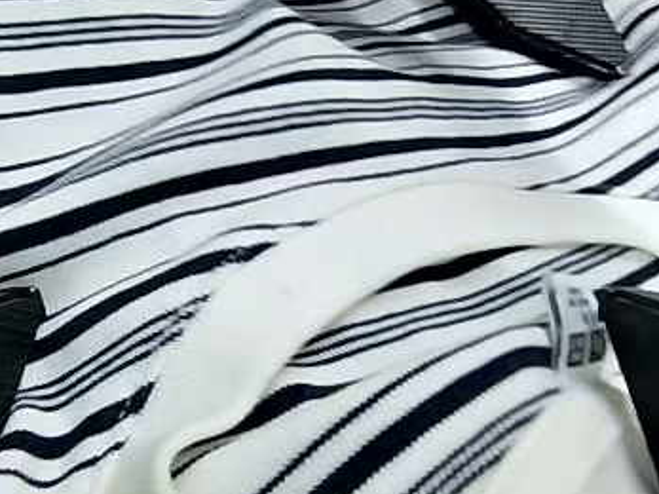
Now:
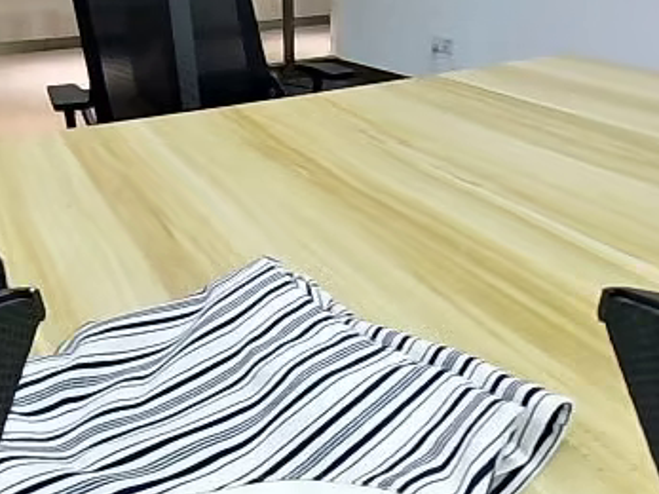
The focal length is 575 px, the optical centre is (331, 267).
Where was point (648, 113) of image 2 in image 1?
out of view
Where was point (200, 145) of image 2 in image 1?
out of view
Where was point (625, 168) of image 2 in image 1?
out of view
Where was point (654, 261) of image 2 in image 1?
out of view
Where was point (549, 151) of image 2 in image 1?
out of view
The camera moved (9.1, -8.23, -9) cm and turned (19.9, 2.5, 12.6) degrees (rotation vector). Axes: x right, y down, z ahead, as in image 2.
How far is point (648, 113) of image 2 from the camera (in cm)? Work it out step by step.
Same point in image 1: out of view, so can't triangulate
Depth ≈ 68.5 cm
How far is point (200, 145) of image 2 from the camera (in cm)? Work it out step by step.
Same point in image 1: out of view, so can't triangulate
Depth ≈ 61.9 cm
